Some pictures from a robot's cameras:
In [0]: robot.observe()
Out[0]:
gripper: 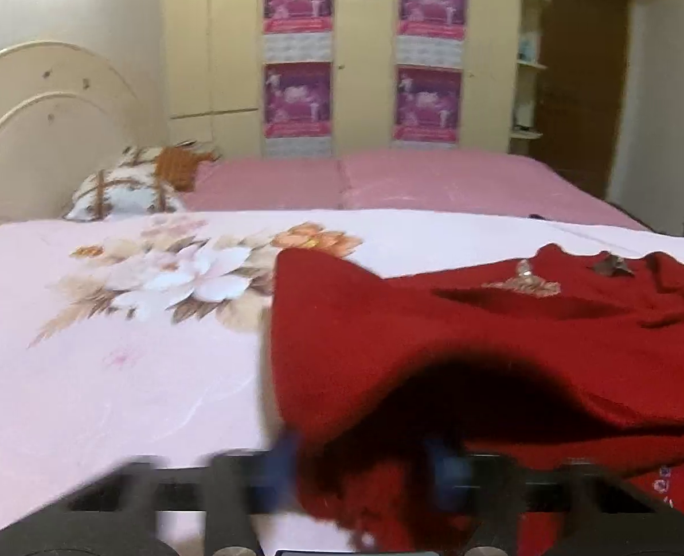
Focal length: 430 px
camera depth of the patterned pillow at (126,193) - 4 ft
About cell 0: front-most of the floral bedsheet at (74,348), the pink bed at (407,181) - The floral bedsheet
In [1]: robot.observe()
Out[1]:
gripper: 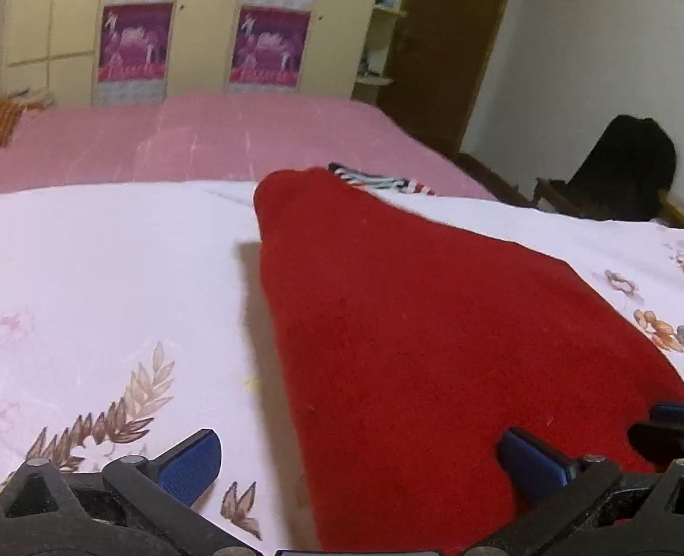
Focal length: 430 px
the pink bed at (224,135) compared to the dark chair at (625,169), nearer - The pink bed
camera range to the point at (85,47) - 6 ft
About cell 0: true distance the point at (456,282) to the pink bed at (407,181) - 4 ft
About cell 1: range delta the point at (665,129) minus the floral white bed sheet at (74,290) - 5 ft
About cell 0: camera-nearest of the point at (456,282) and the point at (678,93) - The point at (456,282)
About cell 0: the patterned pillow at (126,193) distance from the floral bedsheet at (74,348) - 3 ft
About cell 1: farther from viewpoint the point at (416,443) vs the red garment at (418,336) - The red garment at (418,336)
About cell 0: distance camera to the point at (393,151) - 6 ft
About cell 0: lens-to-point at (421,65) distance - 7 ft
